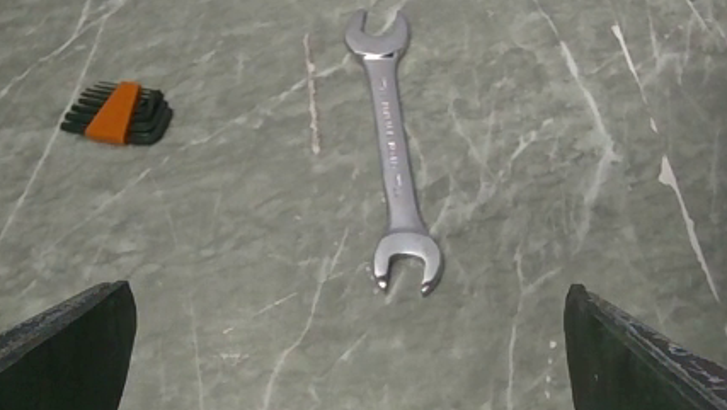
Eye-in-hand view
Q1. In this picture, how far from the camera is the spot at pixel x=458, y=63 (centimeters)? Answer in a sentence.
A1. Relative to the camera, the spot at pixel x=458, y=63 sits at a depth of 52.7 centimetres.

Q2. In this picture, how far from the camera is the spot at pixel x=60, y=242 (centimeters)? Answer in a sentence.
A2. Relative to the camera, the spot at pixel x=60, y=242 sits at a depth of 50.4 centimetres.

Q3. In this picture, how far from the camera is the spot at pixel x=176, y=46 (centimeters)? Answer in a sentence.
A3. Relative to the camera, the spot at pixel x=176, y=46 sits at a depth of 56.8 centimetres.

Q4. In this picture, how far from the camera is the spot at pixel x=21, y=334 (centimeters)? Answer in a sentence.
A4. Relative to the camera, the spot at pixel x=21, y=334 sits at a depth of 11.5 centimetres.

